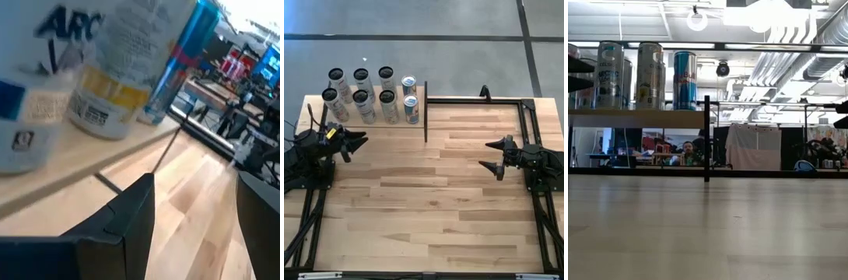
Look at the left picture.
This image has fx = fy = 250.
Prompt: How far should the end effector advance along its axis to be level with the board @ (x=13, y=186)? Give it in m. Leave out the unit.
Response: 0.011

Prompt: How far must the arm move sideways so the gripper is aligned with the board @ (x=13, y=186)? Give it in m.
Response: left: 0.088

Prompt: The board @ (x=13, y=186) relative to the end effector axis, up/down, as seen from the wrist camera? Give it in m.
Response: down: 0.008

